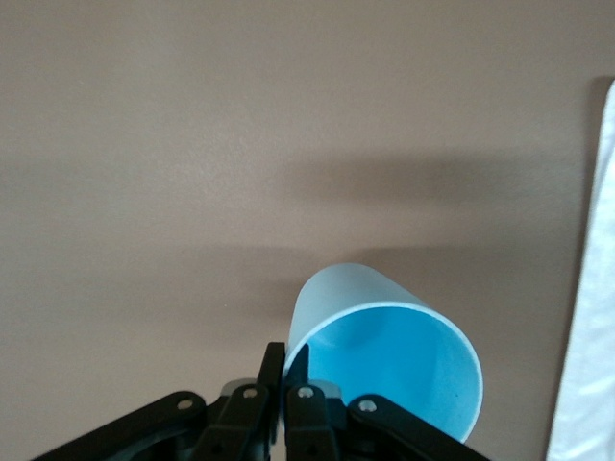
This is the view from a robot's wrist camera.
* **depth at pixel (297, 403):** 11.1 cm.
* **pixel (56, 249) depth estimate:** 26.0 cm.
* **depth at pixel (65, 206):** 25.4 cm.
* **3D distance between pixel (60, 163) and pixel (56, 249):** 6.0 cm.
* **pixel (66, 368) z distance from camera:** 27.5 cm.
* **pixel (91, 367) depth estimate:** 27.4 cm.
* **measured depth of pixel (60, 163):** 25.0 cm.
